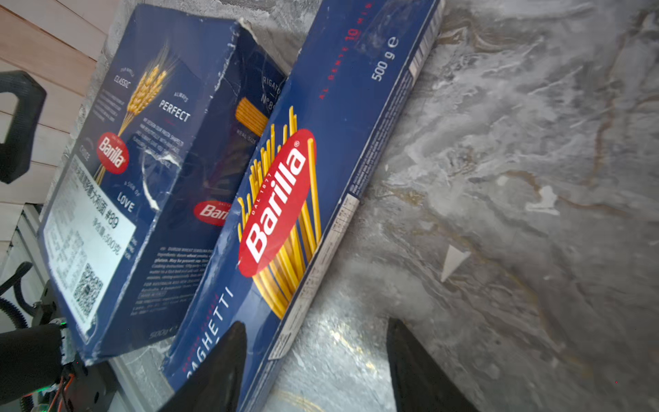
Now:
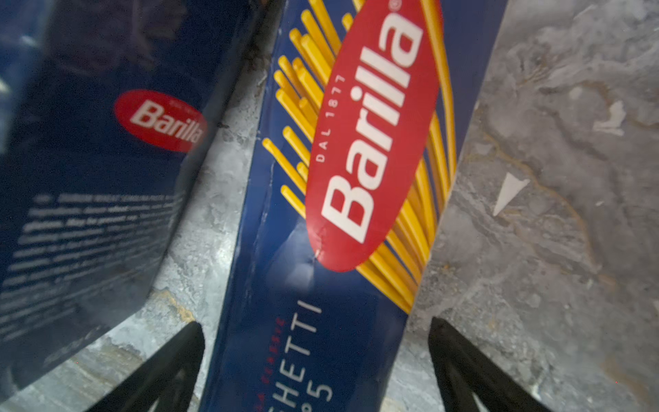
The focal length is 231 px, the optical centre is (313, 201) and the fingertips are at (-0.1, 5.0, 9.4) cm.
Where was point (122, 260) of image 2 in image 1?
[191, 284]
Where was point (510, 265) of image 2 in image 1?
[463, 329]
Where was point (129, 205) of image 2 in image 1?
[196, 254]
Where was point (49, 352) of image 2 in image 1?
[153, 330]
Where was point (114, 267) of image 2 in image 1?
[186, 288]
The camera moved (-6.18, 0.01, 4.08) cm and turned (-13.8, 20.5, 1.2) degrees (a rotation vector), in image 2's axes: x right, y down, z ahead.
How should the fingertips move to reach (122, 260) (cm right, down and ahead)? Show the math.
Same point in image 1: (191, 284)
Lens distortion: small
Without the rotation = (191, 284) rotated by (13.8, -20.5, -1.2) degrees = (71, 244)
Shift in x = 71 − 122 = -51 px
Pixels from centre = 71 − 313 = -242 px
Depth = (focal length × move right − pixels from centre × move ahead) ÷ shift = (231 × (-6.18) − (-242) × 4.08) ÷ (-51) = (-1427.58 − (-987.36)) ÷ (-51) = -440.22 ÷ (-51) = 8.6 cm
Right of the camera = (x − centre x) × depth ÷ focal length = (122 − 313) × 8.6 ÷ 231 = -7.1 cm
Down from the camera = (y − centre y) × depth ÷ focal length = (260 − 201) × 8.6 ÷ 231 = 2.2 cm
Offset = (right, down, depth) − fingertips = (-7.1, 2.2, 8.6) − (-0.1, 5.0, 9.4) = (-7.0, -2.8, -0.8) cm
Would the fingertips close on that exact spot? no
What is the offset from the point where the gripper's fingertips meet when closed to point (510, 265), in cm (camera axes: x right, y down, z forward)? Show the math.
Same point in image 1: (463, 329)
Lens distortion: small
Without the rotation = (463, 329) rotated by (13.8, -20.5, -1.2) degrees = (358, 250)
Shift in x = 358 − 510 = -152 px
Pixels from centre = 358 − 313 = 45 px
Depth = (focal length × move right − pixels from centre × move ahead) ÷ shift = (231 × (-6.18) − 45 × 4.08) ÷ (-152) = (-1427.58 − 183.6) ÷ (-152) = -1611.18 ÷ (-152) = 10.6 cm
Right of the camera ≈ 9.1 cm
Down from the camera ≈ 2.7 cm
Offset = (right, down, depth) − fingertips = (9.1, 2.7, 10.6) − (-0.1, 5.0, 9.4) = (9.2, -2.3, 1.2) cm
Would the fingertips close on that exact spot? no
